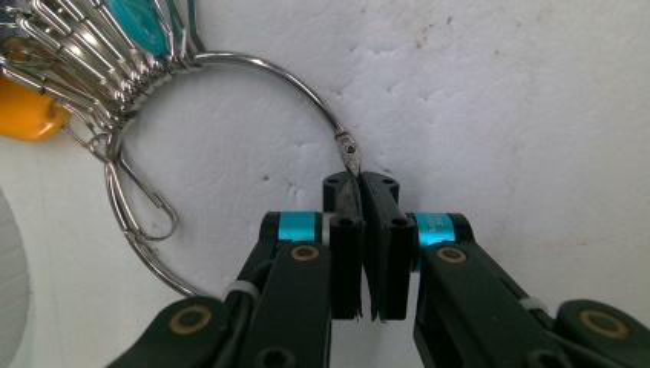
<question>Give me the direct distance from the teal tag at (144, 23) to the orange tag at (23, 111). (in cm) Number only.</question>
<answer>5.2</answer>
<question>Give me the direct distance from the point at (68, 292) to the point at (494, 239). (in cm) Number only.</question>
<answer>16.0</answer>
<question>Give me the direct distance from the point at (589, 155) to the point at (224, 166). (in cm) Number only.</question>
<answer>11.4</answer>
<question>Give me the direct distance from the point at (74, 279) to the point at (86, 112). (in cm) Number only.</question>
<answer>6.8</answer>
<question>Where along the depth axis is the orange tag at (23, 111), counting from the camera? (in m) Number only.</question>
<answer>0.104</answer>
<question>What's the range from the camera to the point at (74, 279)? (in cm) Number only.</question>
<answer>12.8</answer>
